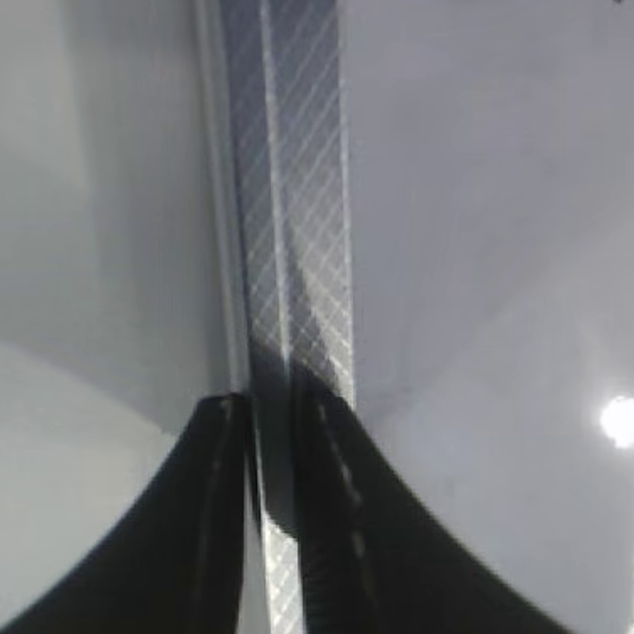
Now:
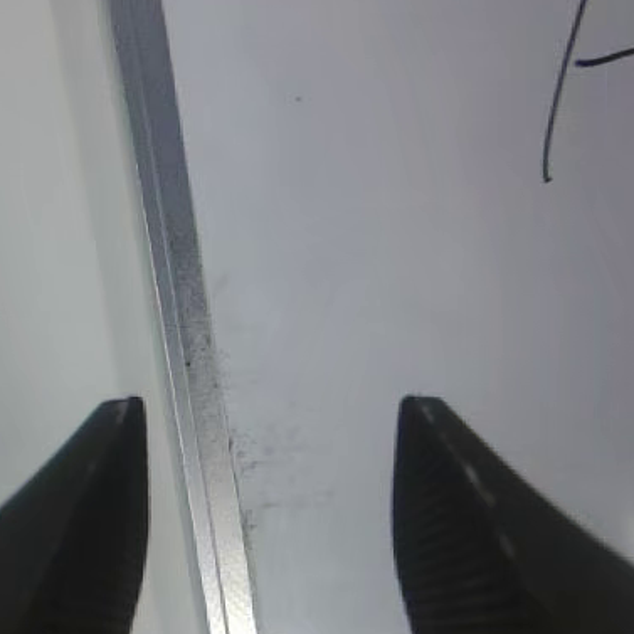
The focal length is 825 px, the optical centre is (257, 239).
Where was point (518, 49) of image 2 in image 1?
out of view
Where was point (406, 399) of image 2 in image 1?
on the gripper
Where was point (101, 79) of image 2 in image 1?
out of view
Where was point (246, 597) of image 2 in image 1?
out of view
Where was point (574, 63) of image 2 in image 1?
out of view
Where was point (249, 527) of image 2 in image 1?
out of view
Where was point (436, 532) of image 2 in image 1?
on the gripper
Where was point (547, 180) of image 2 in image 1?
out of view
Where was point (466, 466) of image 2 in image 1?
on the gripper
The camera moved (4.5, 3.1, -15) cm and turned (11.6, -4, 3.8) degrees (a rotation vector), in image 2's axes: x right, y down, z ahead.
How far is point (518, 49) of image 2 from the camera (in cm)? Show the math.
Match in image 1: out of view, so can't triangulate
Estimated depth ~ 29.5 cm
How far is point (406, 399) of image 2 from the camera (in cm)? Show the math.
Match in image 1: it moves with the camera, so can't triangulate
Estimated depth ~ 11.6 cm
